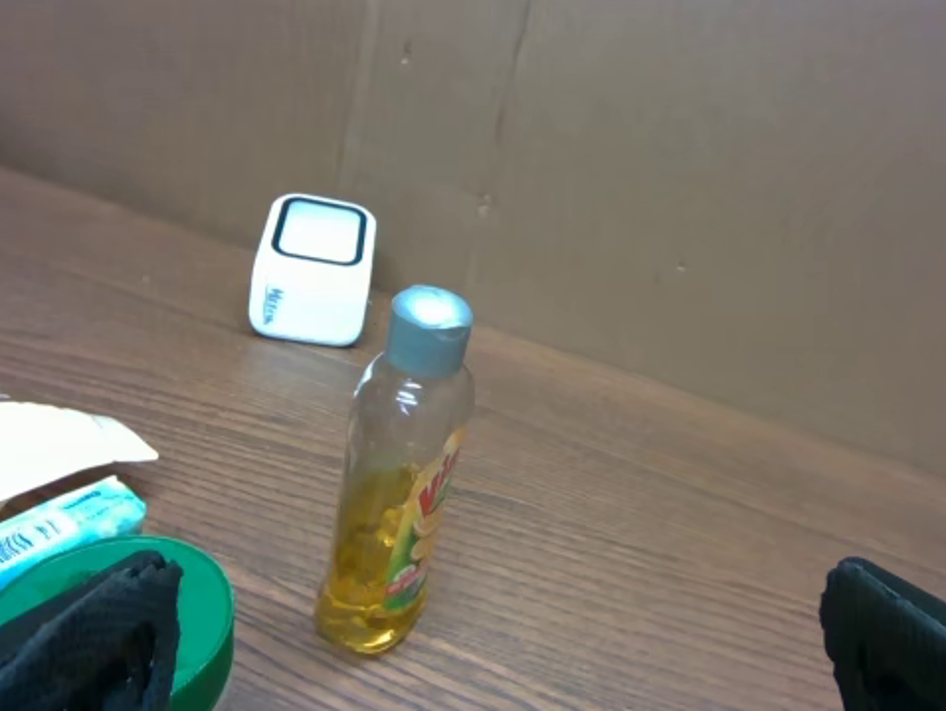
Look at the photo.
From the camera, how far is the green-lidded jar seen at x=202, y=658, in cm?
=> 18.0 centimeters, roughly.
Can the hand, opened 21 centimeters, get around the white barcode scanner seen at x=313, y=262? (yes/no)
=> yes
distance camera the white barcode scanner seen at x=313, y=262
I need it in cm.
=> Roughly 51.2 centimeters.
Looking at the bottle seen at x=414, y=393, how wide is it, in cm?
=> The bottle seen at x=414, y=393: about 3.9 centimeters.
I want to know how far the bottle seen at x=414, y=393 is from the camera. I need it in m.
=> Around 0.239 meters.
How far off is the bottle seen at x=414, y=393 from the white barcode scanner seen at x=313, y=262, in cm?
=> Around 31.2 centimeters.
